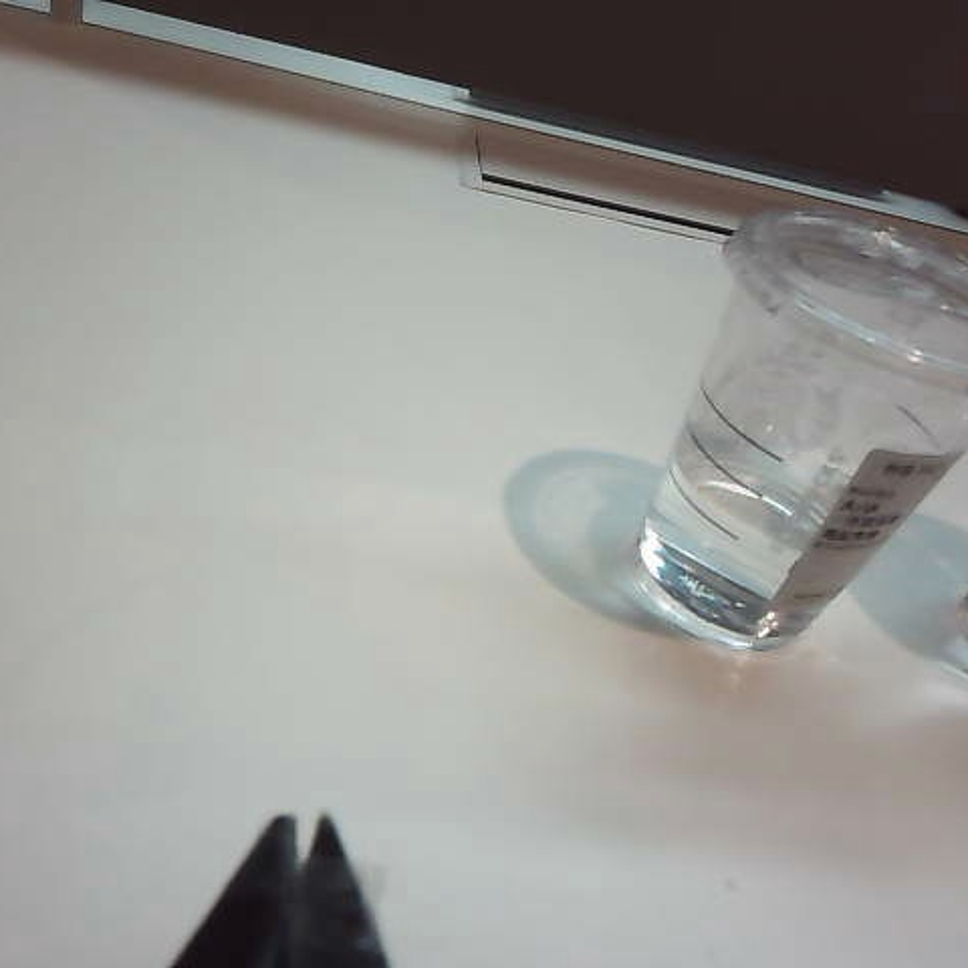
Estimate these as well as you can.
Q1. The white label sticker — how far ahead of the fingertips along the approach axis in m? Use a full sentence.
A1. Moving straight along its axis, the tool tip reaches the level of the white label sticker after 0.162m.

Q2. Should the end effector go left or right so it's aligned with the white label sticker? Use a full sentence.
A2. Relative to the end effector, the white label sticker falls on the right.

